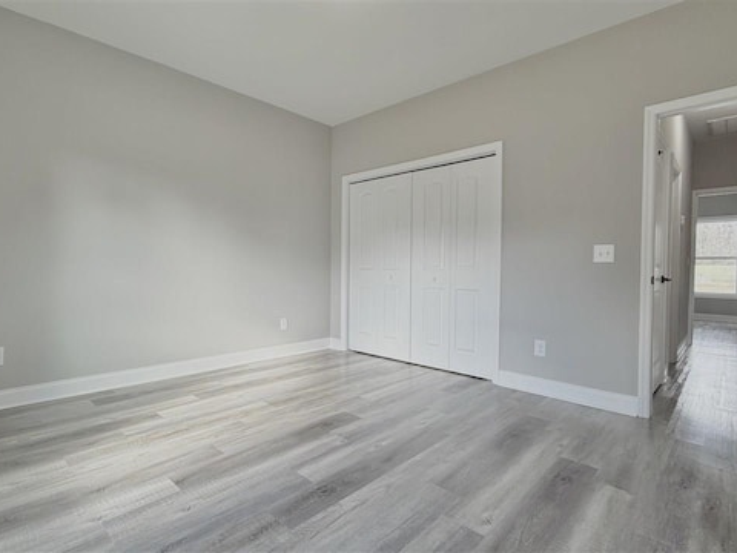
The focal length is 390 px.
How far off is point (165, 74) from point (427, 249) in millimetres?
2871

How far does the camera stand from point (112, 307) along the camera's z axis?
307 cm

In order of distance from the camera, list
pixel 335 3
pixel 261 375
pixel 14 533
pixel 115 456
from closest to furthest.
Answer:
1. pixel 14 533
2. pixel 115 456
3. pixel 335 3
4. pixel 261 375

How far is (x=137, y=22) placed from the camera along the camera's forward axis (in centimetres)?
273

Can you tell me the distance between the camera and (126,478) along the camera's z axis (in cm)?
182

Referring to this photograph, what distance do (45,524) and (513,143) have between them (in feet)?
12.3

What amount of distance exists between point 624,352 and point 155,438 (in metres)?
3.13

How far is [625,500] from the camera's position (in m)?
1.80

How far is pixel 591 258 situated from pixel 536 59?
5.40ft

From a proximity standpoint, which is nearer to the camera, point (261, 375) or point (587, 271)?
point (587, 271)

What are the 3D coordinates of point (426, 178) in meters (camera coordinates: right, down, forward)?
(0.57, -0.98, 4.00)

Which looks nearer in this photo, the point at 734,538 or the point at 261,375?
the point at 734,538

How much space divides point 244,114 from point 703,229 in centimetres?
894

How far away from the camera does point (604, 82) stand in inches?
115

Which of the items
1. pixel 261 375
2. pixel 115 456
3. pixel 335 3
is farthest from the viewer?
pixel 261 375

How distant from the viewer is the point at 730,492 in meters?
1.88

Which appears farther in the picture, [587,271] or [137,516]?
[587,271]

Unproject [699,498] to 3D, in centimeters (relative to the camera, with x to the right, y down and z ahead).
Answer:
(145, 98, 182)

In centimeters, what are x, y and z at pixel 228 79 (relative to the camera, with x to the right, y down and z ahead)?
(-131, -183, 358)

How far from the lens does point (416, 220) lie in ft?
13.5

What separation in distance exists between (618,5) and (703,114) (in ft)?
8.84

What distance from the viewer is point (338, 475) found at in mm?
1910

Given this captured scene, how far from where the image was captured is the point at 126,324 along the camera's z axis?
3149 millimetres
